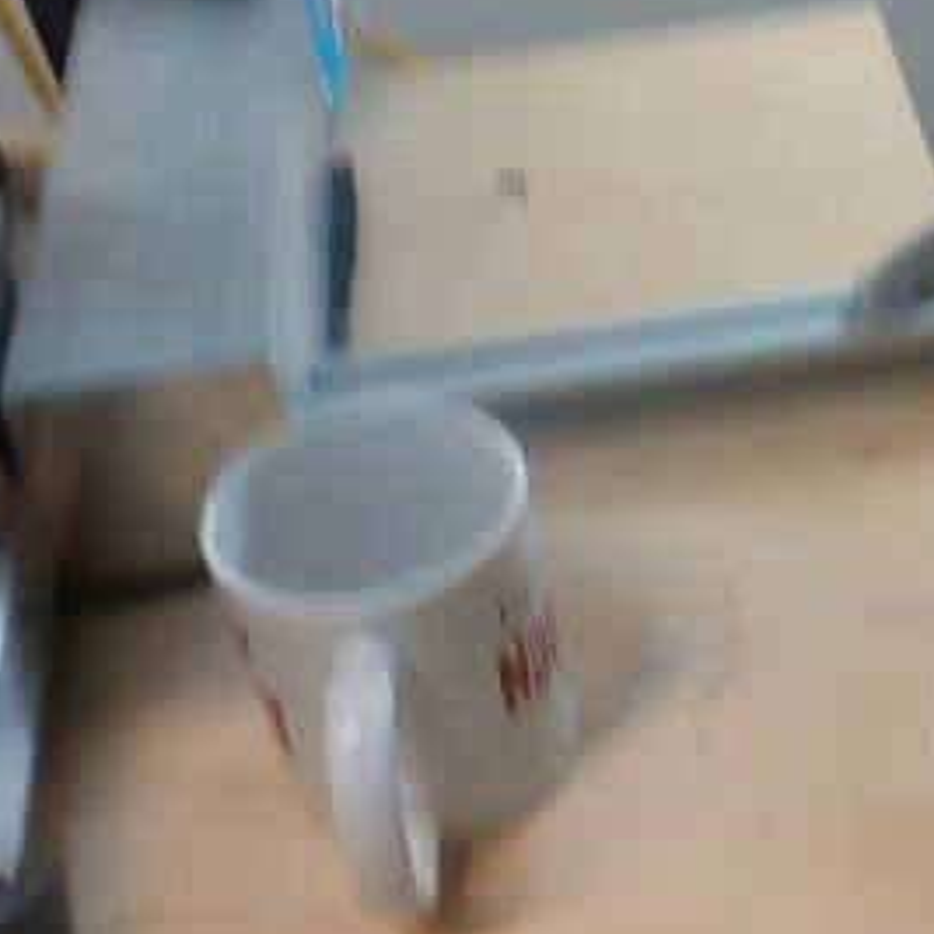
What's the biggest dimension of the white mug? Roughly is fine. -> Roughly 12 centimetres at its longest.
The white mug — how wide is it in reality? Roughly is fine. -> roughly 7 centimetres
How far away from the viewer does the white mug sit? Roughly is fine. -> Close to 58 centimetres.
